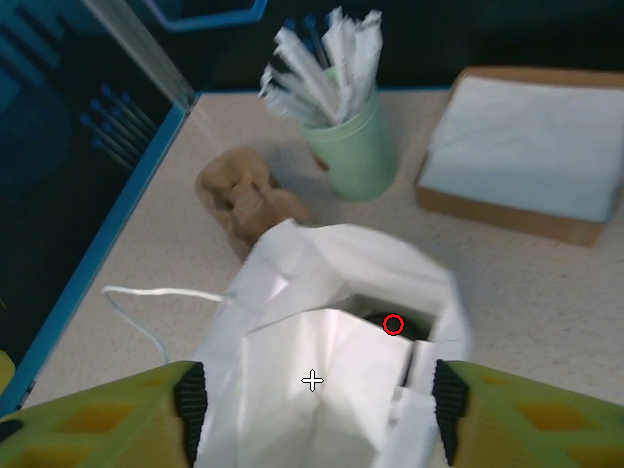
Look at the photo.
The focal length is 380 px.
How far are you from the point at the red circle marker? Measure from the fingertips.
0.253 m
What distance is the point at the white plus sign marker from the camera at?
0.343 m
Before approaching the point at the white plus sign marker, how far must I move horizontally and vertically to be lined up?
0.003 m left, 0.195 m down
